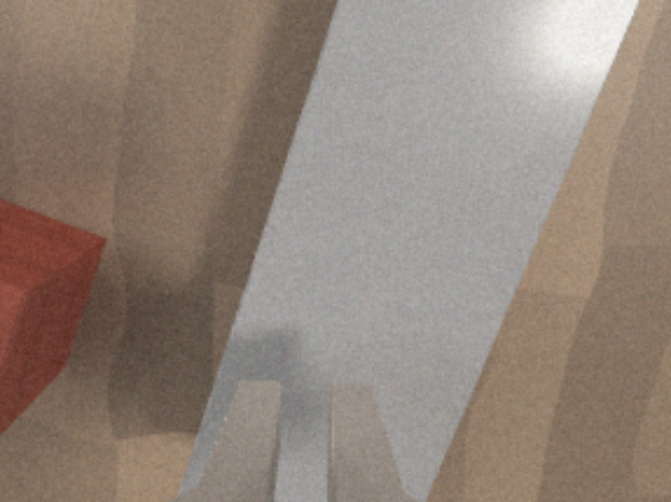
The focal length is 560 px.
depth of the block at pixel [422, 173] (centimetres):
13.1
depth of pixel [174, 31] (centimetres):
16.5
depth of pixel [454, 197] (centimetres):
13.2
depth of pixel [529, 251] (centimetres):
13.6
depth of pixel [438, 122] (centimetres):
12.7
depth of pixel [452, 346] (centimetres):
14.4
